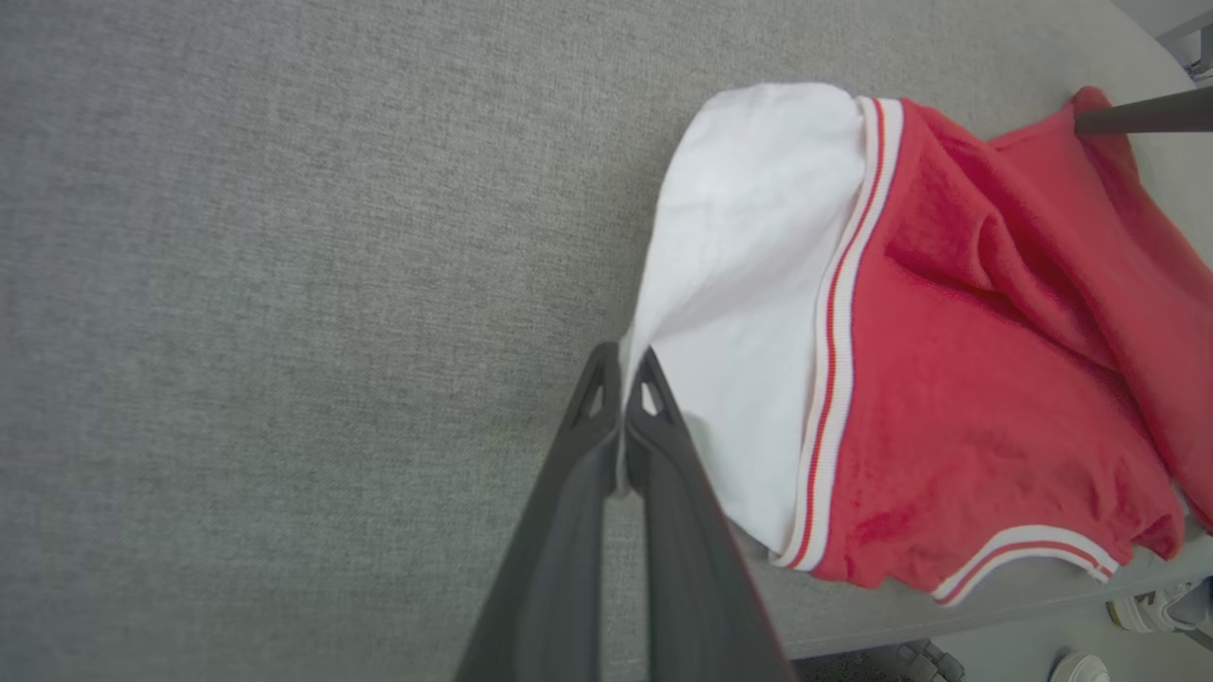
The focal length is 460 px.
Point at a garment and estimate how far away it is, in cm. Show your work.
Location: (979, 441)
Opposite edges: (917, 105), (917, 586)
Size in the image = 586 - 105 = 481 px
Real size ≈ 18.3 cm
Distance from the camera = focal length × real size / size in the image = 460 × 18.3 / 481 = 17.5 cm
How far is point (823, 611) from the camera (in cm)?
17.1
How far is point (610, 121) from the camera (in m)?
0.151
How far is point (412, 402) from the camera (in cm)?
12.7
